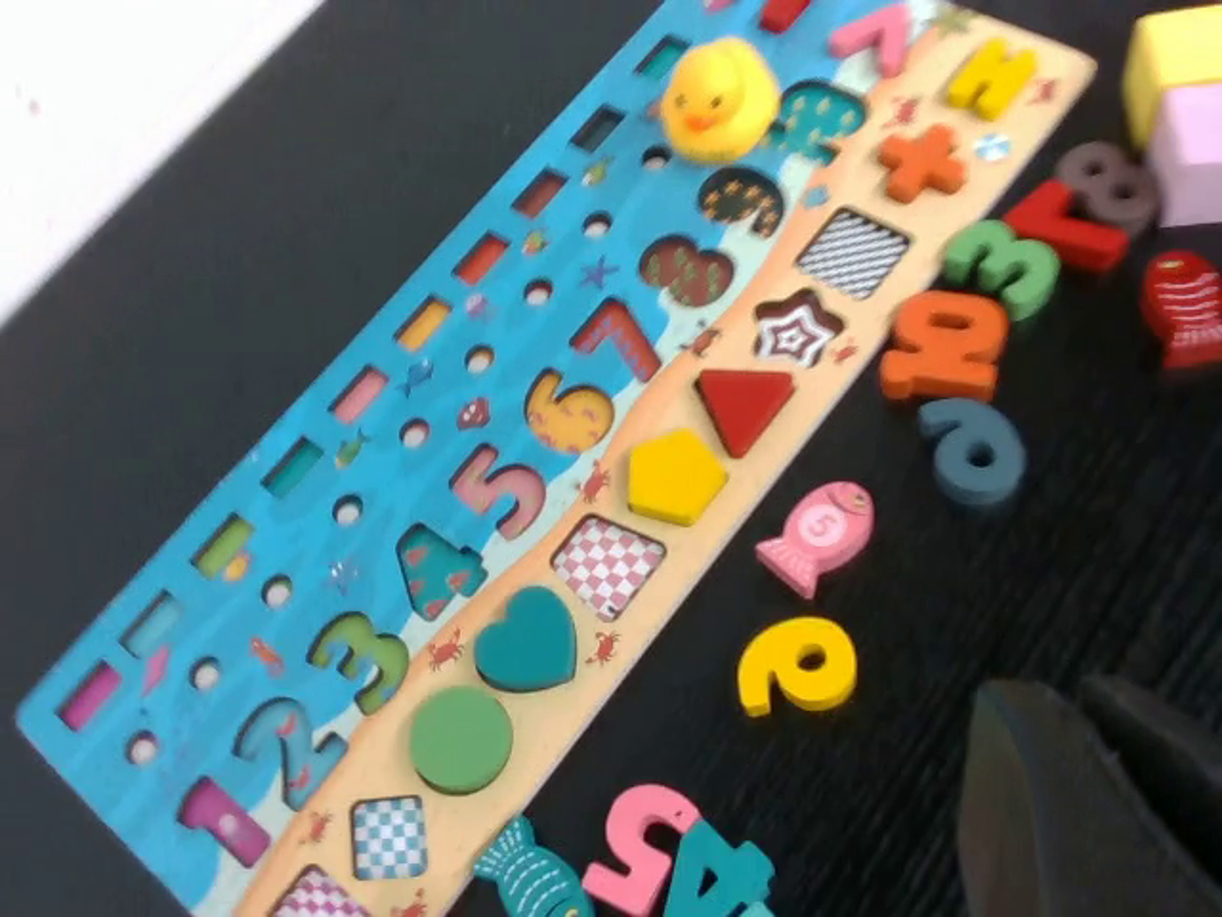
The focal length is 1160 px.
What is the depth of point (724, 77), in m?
0.47
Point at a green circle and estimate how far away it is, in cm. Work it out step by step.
Position in the image: (461, 738)
Opposite edges: (461, 686), (461, 793)
Span in the image = 793 - 686 = 107 px
True span ≈ 3.5 cm
Distance = focal length × true span / span in the image = 1160 × 3.5 / 107 = 37.9 cm
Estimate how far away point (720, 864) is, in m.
0.35
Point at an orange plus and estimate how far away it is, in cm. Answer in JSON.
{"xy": [921, 161], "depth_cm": 45.7}
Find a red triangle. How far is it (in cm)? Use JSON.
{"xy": [745, 405], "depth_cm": 42.2}
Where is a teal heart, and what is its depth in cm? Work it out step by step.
Position in the image: (526, 640)
Opposite edges: (525, 589), (525, 692)
Span in the image = 692 - 589 = 103 px
True span ≈ 3.7 cm
Distance = focal length × true span / span in the image = 1160 × 3.7 / 103 = 41.7 cm
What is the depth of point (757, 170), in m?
0.48
